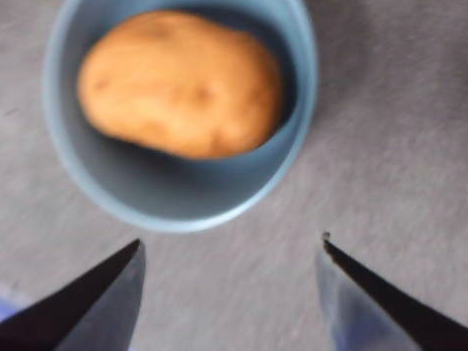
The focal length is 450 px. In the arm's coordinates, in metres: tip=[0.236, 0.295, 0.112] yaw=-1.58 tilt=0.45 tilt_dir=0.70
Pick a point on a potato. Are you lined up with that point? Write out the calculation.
Potato: at (179, 85)
Spot straight below the gripper: (291, 209)
Offset right in the picture ≈ -0.035 m
Offset up in the picture ≈ 0.055 m
Picture right, in the arm's axes = (cos(yaw), sin(yaw)) = (cos(-1.58), sin(-1.58)) = (-0.009, -1.000)
Picture up, in the arm's axes = (-sin(yaw), cos(yaw)) = (1.000, -0.009)
Move = offset right × picture right + offset up × picture up = -0.035 × (-0.009, -1.000) + 0.055 × (1.000, -0.009) = (0.055, 0.035) m
Goal = tip + move = (0.236, 0.295) + (0.055, 0.035) = (0.291, 0.330) m
Length of the move = √(0.055² + 0.035²) = 0.065 m
Lined up (within 0.02 m)? 0.065 ≥ 0.02, so no
